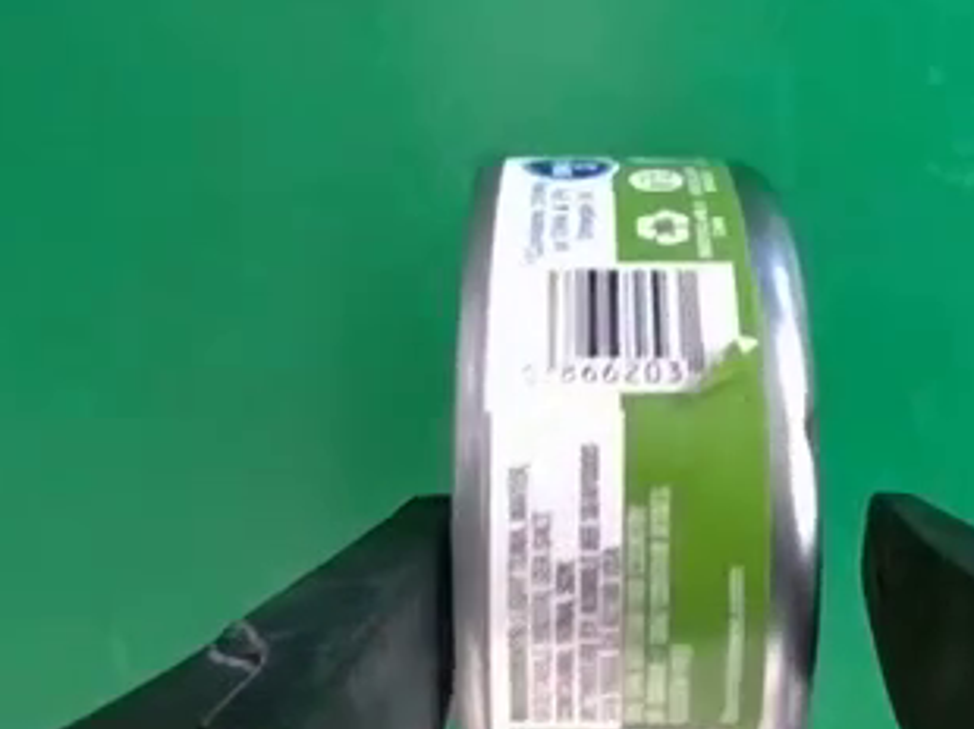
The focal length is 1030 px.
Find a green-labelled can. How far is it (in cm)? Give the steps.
Position in the image: (636, 494)
Endpoints: (460, 499), (815, 499)
Size in pixels = 815 - 460 = 355 px
Real size ≈ 3.2 cm
Distance from the camera = focal length · real size / size in pixels = 1030 · 3.2 / 355 = 9.3 cm
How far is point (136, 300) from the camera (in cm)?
17.8
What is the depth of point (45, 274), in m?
0.178
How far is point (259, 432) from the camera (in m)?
0.178
